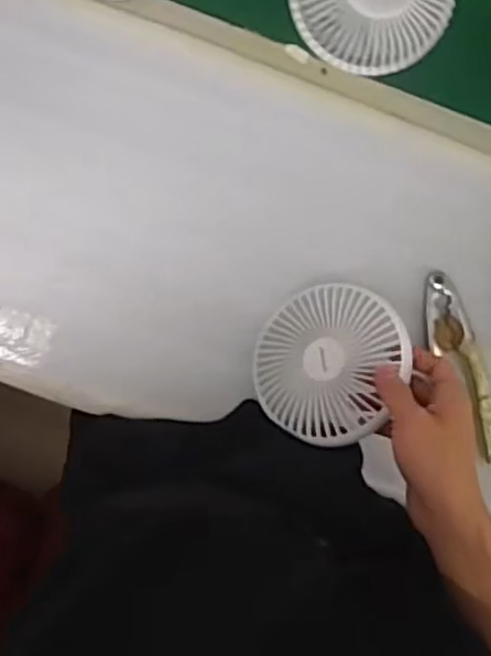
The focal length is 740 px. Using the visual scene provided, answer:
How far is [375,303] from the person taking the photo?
0.58 metres

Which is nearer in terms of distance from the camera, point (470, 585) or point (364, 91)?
point (470, 585)

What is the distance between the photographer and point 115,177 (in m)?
0.65

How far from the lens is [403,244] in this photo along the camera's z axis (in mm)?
643

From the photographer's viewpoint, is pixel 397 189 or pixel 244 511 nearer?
pixel 244 511

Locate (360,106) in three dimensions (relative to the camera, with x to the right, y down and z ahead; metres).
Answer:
(0.097, -0.188, 0.619)

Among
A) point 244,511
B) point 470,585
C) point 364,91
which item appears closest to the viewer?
point 470,585

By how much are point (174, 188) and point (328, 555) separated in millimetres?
336

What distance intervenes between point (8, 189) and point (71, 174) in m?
0.05

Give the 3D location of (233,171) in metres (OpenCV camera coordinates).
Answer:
(-0.010, -0.140, 0.653)

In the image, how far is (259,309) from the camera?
0.67 m

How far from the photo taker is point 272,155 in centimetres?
64.7

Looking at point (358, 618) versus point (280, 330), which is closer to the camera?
point (358, 618)

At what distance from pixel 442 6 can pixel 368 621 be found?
0.47 m

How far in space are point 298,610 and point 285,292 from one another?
27.5 centimetres

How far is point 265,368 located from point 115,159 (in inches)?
8.90

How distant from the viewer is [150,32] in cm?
61.7

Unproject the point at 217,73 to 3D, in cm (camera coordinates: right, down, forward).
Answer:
(-2.4, -22.1, 63.1)

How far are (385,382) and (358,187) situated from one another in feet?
0.61

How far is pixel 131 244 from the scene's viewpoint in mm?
659

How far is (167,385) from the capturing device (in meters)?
0.67

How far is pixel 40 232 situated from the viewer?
0.63 m

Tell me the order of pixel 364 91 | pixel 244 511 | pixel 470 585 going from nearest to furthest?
pixel 470 585
pixel 244 511
pixel 364 91
